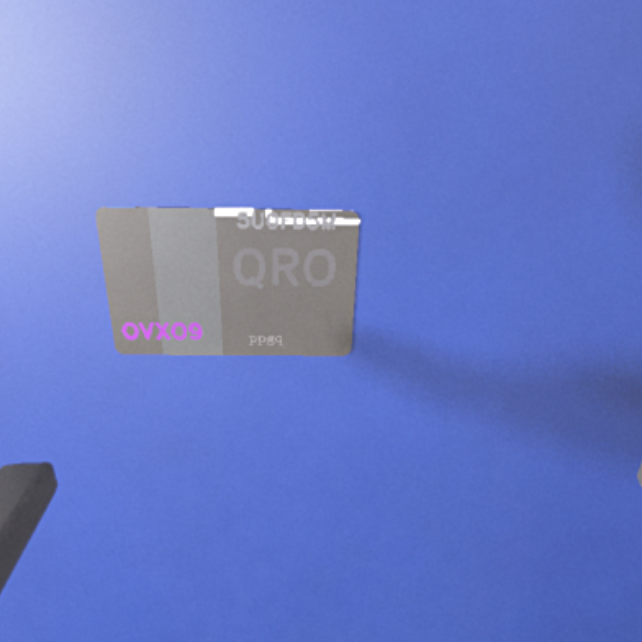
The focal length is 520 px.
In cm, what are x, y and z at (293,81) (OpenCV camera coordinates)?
(-0.8, -7.2, 15.4)

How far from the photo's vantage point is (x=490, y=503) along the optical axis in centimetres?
22.7

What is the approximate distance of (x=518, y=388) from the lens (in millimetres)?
203

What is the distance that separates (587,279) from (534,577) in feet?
0.489

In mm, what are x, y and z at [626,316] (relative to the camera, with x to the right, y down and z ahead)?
(112, -2, 192)

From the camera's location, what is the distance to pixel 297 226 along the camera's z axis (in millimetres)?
172

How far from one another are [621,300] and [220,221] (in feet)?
0.476

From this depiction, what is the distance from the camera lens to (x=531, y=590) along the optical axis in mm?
251

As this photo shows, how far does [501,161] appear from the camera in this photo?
167 millimetres

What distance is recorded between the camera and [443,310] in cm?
18.8

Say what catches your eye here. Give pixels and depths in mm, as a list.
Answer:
- card (230,280): 178 mm

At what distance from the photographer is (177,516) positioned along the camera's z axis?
223 millimetres

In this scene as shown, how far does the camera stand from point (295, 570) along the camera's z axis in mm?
239
